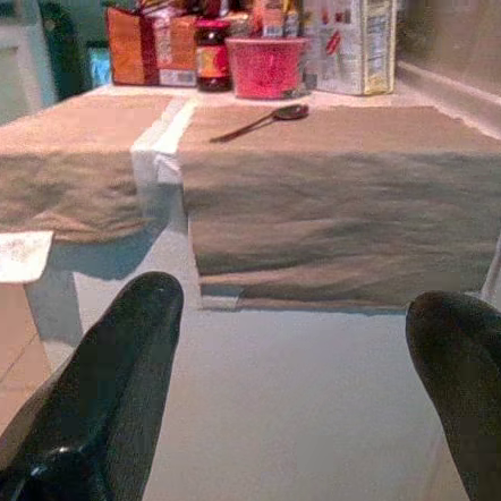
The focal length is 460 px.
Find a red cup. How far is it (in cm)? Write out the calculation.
Position in the image: (265, 66)
Edges: (230, 68), (300, 68)
Size in pixels = 300 - 230 = 70 px
True size ≈ 10.6 cm
Depth = focal length × true size / size in pixels = 460 × 10.6 / 70 = 69.7 cm
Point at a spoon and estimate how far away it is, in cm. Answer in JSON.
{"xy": [263, 117], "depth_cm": 56.2}
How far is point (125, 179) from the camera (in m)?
0.453
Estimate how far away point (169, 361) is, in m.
0.094
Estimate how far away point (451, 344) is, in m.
0.086
